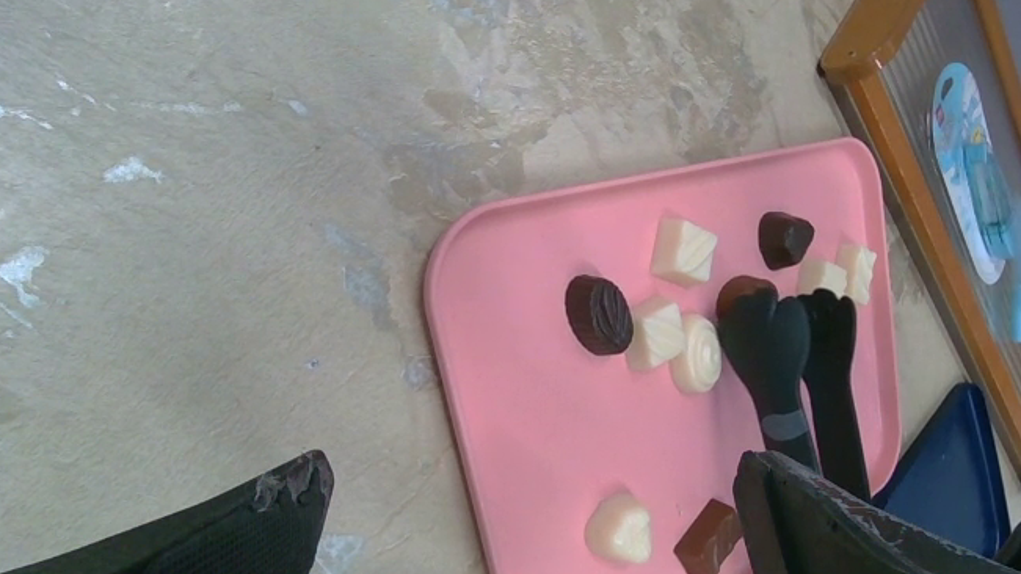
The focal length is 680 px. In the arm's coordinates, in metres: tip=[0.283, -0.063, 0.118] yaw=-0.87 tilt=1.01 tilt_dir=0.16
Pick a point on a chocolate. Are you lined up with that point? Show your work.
Chocolate: at (593, 298)
Spot straight below the gripper: (360, 419)
Gap right in the picture ~ 0.091 m
Gap up in the picture ~ 0.045 m
Picture right, in the arm's axes = (cos(yaw), sin(yaw)) = (cos(-0.87), sin(-0.87)) = (0.645, -0.764)
Picture up, in the arm's axes = (-sin(yaw), cos(yaw)) = (0.764, 0.645)
Move = gap right * picture right + gap up * picture up = 0.091 * (0.645, -0.764) + 0.045 * (0.764, 0.645) = (0.093, -0.040) m
Target = tip + move = (0.283, -0.063) + (0.093, -0.040) = (0.376, -0.103) m
Distance to move = sqrt(0.093**2 + (-0.040)**2) = 0.101 m
Lined up (within 0.02 m)? 0.101 >= 0.02, so no
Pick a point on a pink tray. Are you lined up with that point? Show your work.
Pink tray: at (579, 428)
Spot straight below the gripper: (360, 419)
Gap right in the picture ~ 0.095 m
Gap up in the picture ~ -0.010 m
Picture right, in the arm's axes = (cos(yaw), sin(yaw)) = (cos(-0.87), sin(-0.87)) = (0.645, -0.764)
Picture up, in the arm's axes = (-sin(yaw), cos(yaw)) = (0.764, 0.645)
Move = gap right * picture right + gap up * picture up = 0.095 * (0.645, -0.764) + (-0.010) * (0.764, 0.645) = (0.054, -0.079) m
Target = tip + move = (0.283, -0.063) + (0.054, -0.079) = (0.337, -0.142) m
Distance to move = sqrt(0.054**2 + (-0.079)**2) = 0.096 m
Lined up (within 0.02 m)? 0.096 >= 0.02, so no
